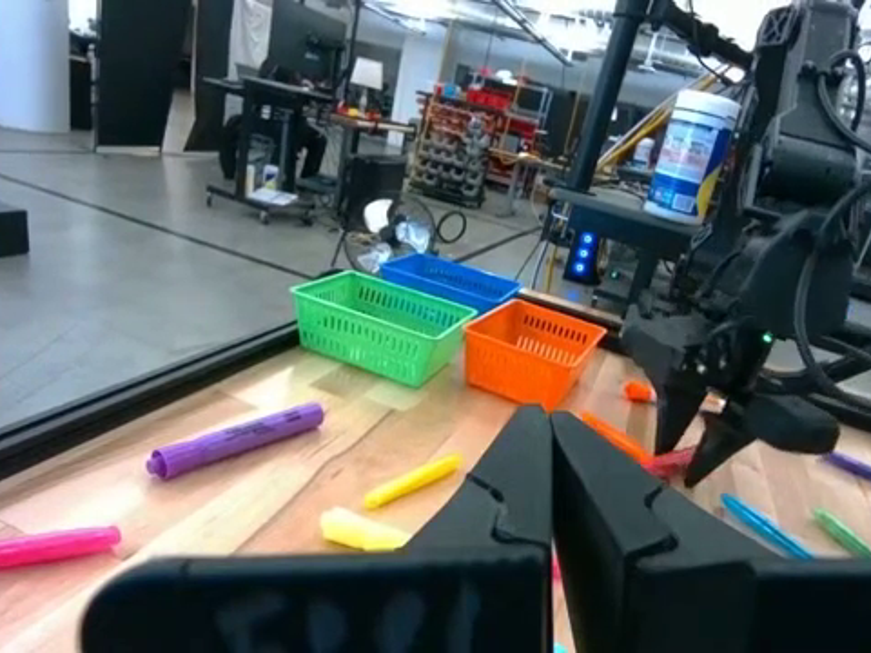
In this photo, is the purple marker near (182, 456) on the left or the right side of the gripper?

left

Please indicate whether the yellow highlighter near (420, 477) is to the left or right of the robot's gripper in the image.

left

